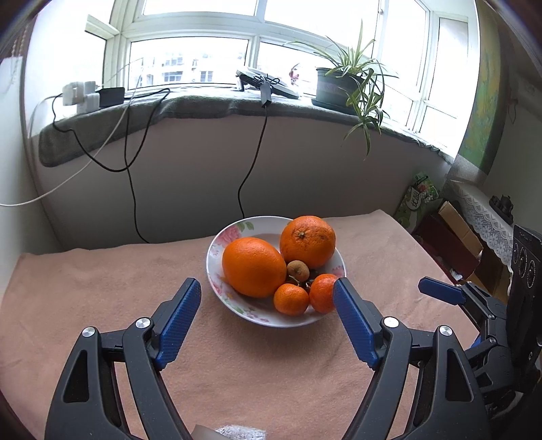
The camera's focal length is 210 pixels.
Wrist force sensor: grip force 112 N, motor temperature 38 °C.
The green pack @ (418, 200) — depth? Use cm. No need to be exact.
66 cm
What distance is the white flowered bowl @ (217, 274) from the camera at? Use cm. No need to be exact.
23 cm
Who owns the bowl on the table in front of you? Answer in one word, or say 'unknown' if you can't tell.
Unknown
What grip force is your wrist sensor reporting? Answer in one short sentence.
My wrist sensor reports a grip force of 112 N.
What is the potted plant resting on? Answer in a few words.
The windowsill
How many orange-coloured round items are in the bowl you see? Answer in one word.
Four
